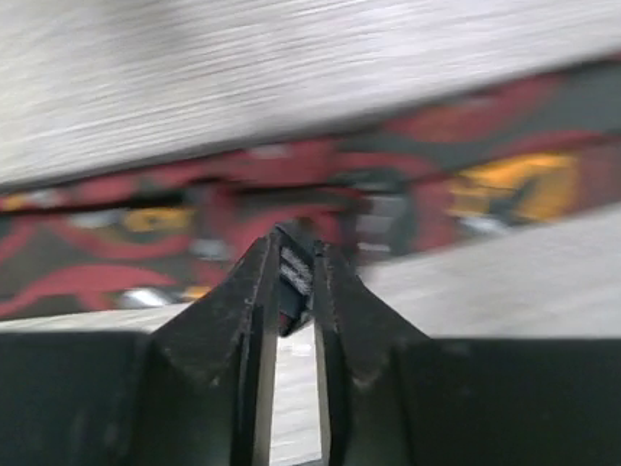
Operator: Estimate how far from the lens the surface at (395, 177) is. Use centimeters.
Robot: It's about 21.9 cm away.
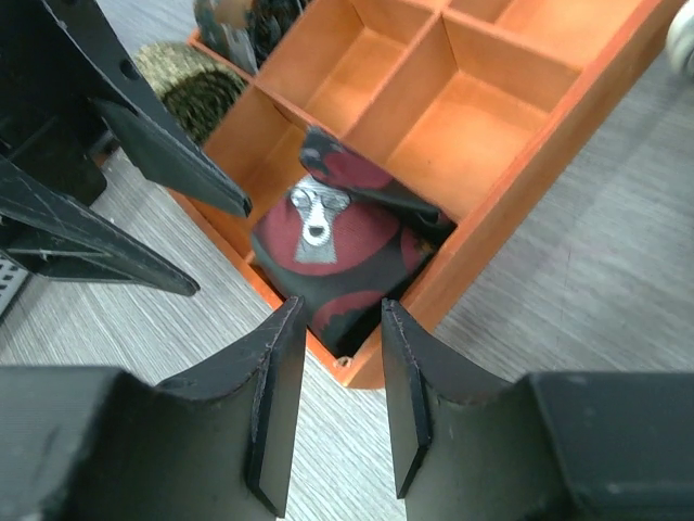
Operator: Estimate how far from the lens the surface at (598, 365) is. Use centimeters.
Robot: It's about 18.7 cm away.
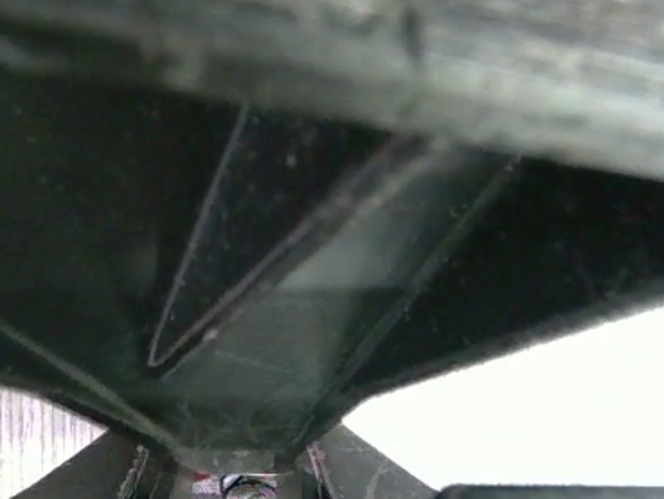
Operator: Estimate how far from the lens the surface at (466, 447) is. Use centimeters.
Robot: It's about 18.2 cm away.
